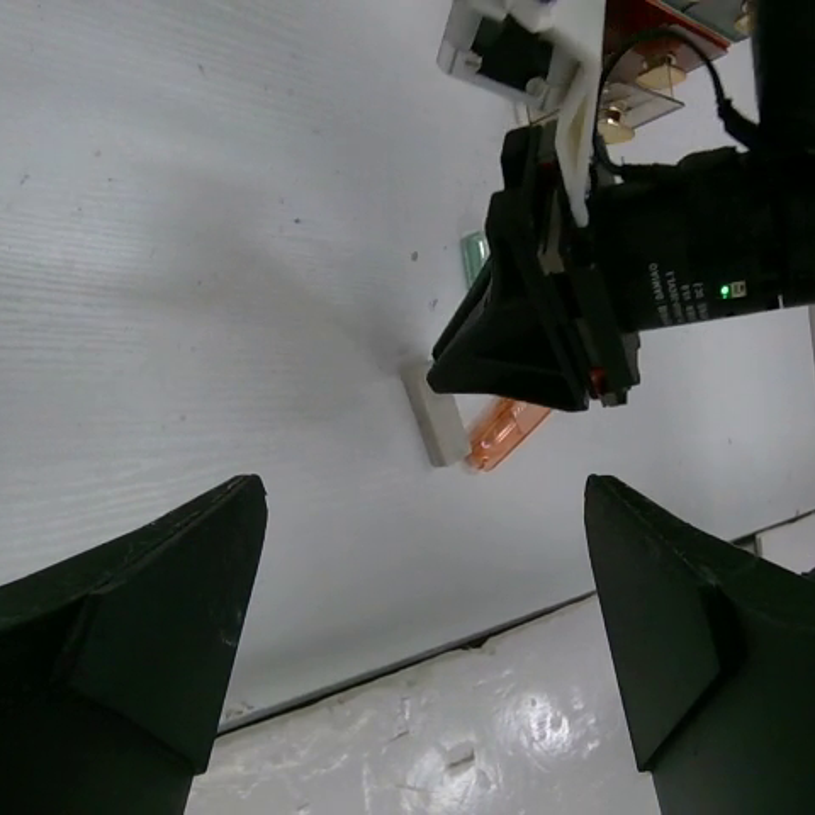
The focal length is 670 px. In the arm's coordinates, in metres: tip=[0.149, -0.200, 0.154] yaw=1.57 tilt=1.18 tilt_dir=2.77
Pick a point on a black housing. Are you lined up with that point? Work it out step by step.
Black housing: pixel (798, 204)
Going straight down, the gripper lands at: (179, 501)
Offset right in the picture: about 0.115 m
Offset up in the picture: about 0.089 m
Picture right, in the arm's axes = (cos(yaw), sin(yaw)) = (cos(1.57), sin(1.57)) = (0.001, 1.000)
Picture up, in the arm's axes = (-sin(yaw), cos(yaw)) = (-1.000, 0.001)
Move = offset right * picture right + offset up * picture up = 0.115 * (0.001, 1.000) + 0.089 * (-1.000, 0.001) = (-0.089, 0.115) m
New position = tip + move = (0.149, -0.200) + (-0.089, 0.115) = (0.060, -0.085) m
Length of the move = sqrt((-0.089)^2 + 0.115^2) = 0.145 m
Lined up (within 0.02 m)? 0.145 >= 0.02, so no
